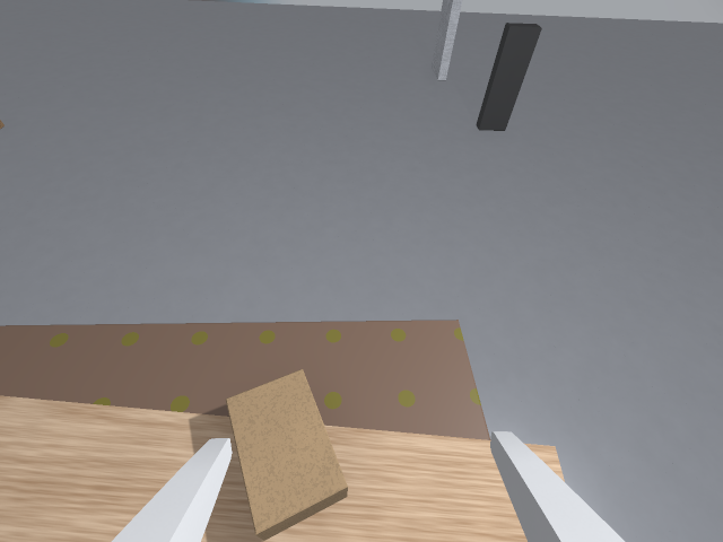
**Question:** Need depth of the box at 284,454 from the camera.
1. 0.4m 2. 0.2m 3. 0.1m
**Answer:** 2

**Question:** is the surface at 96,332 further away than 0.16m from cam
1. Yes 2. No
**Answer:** 1

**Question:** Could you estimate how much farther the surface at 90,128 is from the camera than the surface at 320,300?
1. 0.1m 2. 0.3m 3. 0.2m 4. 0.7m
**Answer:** 4

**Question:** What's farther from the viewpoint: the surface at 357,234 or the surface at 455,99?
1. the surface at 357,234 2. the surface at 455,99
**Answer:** 2

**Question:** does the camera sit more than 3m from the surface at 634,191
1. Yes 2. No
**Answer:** 2

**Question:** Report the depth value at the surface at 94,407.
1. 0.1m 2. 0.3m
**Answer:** 2

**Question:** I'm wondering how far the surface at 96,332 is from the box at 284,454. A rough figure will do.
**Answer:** 0.2m

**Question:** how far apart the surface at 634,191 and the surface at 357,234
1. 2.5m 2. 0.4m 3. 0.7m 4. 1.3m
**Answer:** 4

